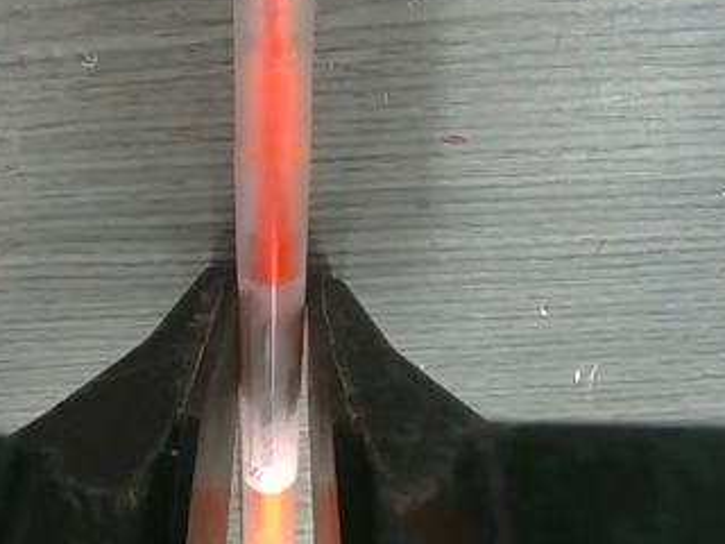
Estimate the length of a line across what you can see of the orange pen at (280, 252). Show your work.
True size ≈ 1.0 cm
Endpoints: (237, 252), (307, 253)
Size in pixels = √((307 - 237)² + (253 - 252)²) = 70 px
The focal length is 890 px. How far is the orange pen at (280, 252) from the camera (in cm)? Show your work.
Distance from the camera = focal length × true size / size in pixels = 890 × 1.0 / 70 = 12.7 cm
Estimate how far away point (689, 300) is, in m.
0.156
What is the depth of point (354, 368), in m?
0.100
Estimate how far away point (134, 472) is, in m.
0.068
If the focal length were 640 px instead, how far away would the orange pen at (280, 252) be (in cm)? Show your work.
Distance from the camera = focal length × true size / size in pixels = 640 × 1.0 / 70 = 9.1 cm
